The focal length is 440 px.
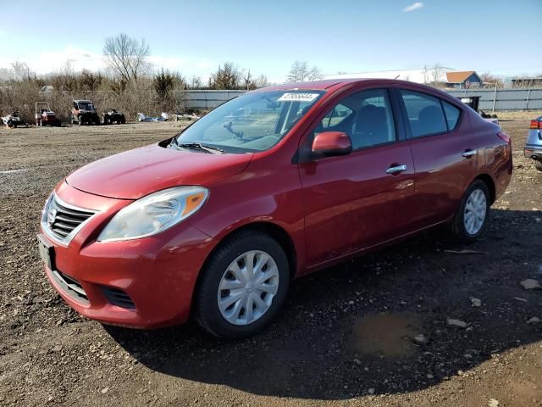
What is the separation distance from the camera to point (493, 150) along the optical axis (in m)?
4.69

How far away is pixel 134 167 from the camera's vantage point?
3092mm

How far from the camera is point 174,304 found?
259 centimetres

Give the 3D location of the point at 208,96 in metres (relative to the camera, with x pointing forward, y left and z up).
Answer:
(46.84, 6.70, 11.53)

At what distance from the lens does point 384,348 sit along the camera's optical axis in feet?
9.36

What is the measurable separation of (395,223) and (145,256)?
221cm

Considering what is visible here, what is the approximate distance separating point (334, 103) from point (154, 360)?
7.39 ft

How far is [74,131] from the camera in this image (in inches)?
1010

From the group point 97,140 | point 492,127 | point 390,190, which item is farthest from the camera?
point 97,140

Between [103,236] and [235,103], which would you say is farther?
[235,103]

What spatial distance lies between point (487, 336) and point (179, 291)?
6.88 ft

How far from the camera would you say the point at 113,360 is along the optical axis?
9.07 ft

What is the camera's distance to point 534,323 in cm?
313

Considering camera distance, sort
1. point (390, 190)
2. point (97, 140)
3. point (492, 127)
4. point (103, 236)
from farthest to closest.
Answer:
point (97, 140) → point (492, 127) → point (390, 190) → point (103, 236)

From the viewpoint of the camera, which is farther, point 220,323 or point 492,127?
point 492,127

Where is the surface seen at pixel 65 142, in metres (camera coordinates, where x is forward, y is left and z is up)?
(17.12, 8.08, 2.38)

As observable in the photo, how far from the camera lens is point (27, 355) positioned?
282cm

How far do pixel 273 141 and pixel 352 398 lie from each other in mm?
1760

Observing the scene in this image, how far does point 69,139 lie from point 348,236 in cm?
1835

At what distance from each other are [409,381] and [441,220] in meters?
2.18

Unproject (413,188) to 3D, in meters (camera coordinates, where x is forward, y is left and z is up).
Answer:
(3.83, -1.25, 0.13)

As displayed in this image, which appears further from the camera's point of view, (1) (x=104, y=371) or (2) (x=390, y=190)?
(2) (x=390, y=190)

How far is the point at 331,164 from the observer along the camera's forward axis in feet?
10.6
